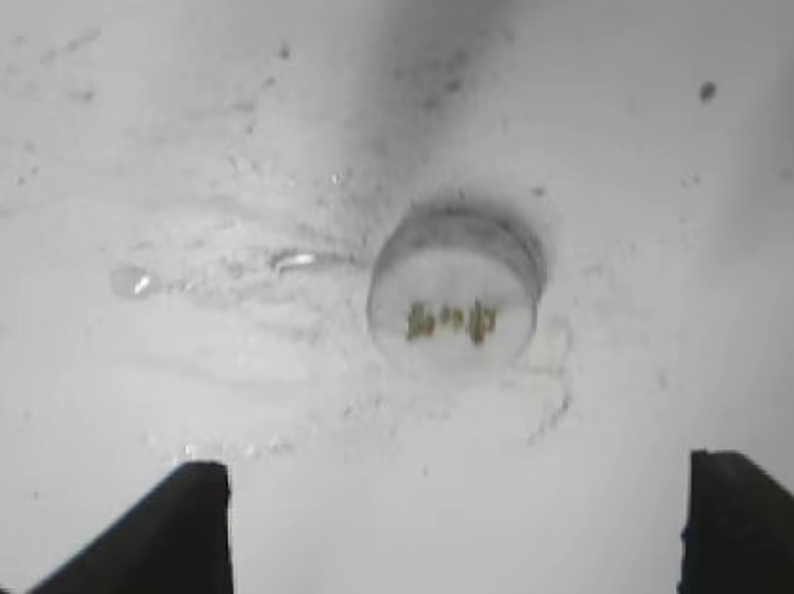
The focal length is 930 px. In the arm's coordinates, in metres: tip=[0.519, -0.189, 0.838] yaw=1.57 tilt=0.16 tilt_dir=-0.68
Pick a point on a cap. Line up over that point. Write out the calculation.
Cap: at (454, 289)
Where the gripper would land: (482, 344)
Gap right in the image ≈ -0.005 m
Gap up in the image ≈ 0.010 m
Image right, in the arm's axes = (cos(yaw), sin(yaw)) = (cos(1.57), sin(1.57)) = (0.001, 1.000)
Image up, in the arm's axes = (-sin(yaw), cos(yaw)) = (-1.000, 0.001)
Move = gap right × image right + gap up × image up = -0.005 × (0.001, 1.000) + 0.010 × (-1.000, 0.001) = (-0.010, -0.005) m
New position = tip + move = (0.519, -0.189) + (-0.010, -0.005) = (0.509, -0.194) m
Length of the move = √((-0.010)² + (-0.005)²) = 0.011 m
Lined up already (within 0.02 m)? 0.011 < 0.02, so yes
